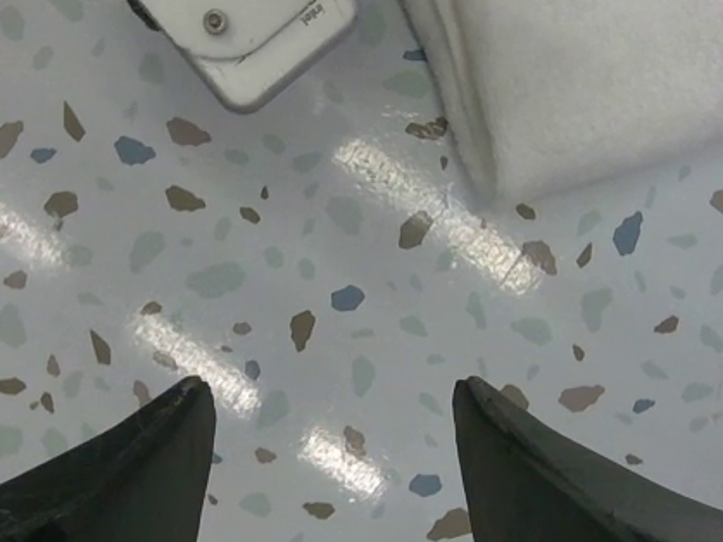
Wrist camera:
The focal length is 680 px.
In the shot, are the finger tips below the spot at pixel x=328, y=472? no
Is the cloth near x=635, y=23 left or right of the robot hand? right
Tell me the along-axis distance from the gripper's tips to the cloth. 0.190m
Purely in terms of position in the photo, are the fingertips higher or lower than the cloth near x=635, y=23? lower
